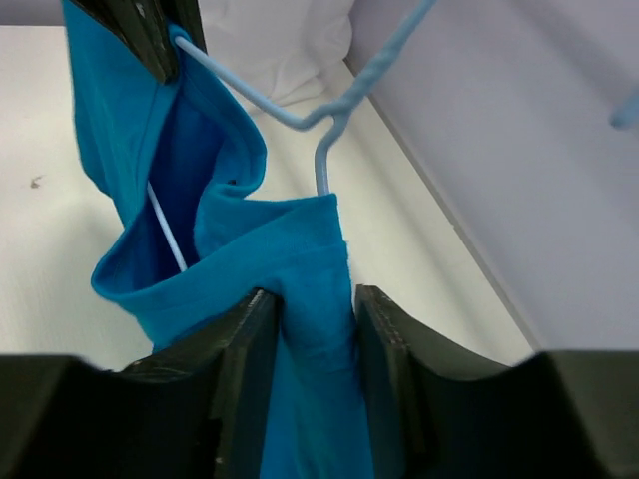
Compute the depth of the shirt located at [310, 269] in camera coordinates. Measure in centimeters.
12.9 centimeters
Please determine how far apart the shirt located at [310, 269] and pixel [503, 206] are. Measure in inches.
22.7 inches
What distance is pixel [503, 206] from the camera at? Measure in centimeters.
61.9 centimeters
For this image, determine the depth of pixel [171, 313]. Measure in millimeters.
155 millimeters
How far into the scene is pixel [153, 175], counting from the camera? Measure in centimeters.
20.9 centimeters
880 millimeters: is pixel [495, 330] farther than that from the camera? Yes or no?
no
